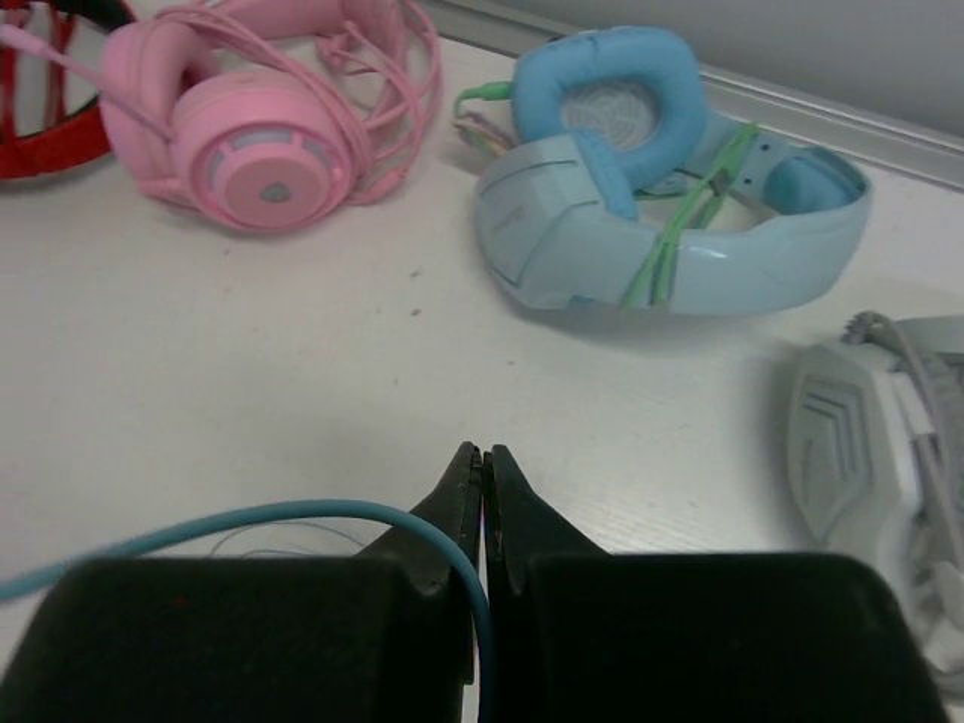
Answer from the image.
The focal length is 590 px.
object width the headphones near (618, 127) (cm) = 19.8
